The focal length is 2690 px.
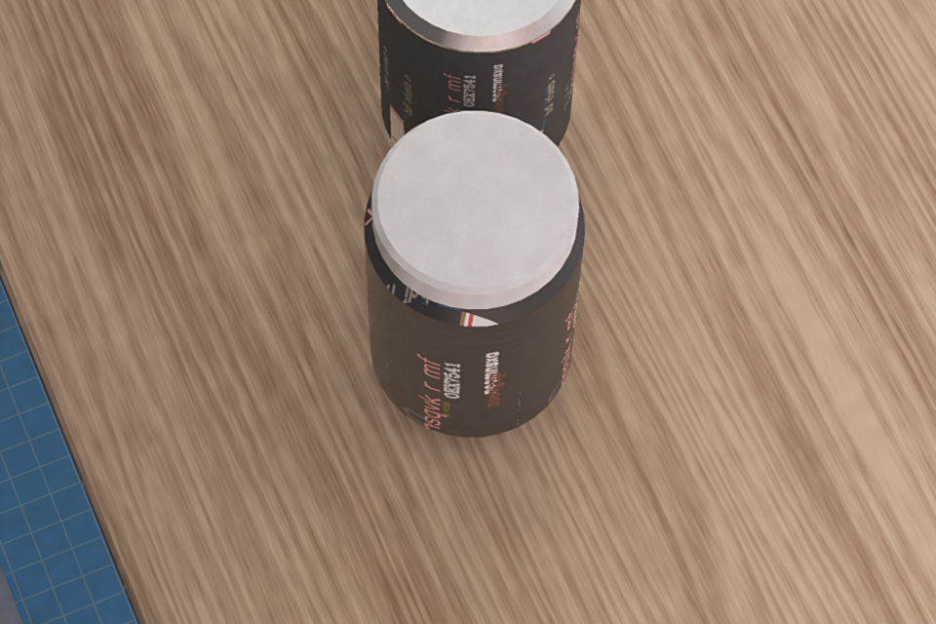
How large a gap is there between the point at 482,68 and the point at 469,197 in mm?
72

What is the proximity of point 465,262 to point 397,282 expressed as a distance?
0.028 meters

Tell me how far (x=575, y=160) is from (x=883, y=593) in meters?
0.206

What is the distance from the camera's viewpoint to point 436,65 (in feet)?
3.134

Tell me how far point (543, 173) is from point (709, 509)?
15.7 cm

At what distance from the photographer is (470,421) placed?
0.973 metres

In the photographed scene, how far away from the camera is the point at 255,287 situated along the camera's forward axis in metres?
1.018

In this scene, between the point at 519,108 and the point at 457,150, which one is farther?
the point at 519,108

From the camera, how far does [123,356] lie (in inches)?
39.58

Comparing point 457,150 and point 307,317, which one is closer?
point 457,150

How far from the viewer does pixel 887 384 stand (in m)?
1.004

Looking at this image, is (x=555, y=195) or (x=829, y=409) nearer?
(x=555, y=195)

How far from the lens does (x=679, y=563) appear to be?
973 millimetres

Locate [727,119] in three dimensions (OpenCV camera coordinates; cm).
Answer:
(10.1, -7.5, 105.1)

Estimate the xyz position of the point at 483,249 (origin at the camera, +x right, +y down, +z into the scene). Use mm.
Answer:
(5, -21, 888)

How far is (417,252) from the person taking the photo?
887mm

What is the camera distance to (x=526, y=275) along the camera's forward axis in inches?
34.82

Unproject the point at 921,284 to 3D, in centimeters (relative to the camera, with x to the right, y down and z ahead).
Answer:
(17.2, -1.1, 102.2)

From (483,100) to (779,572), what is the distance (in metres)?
0.201

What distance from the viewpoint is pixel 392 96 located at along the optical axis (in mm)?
1005

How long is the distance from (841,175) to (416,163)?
0.214 m
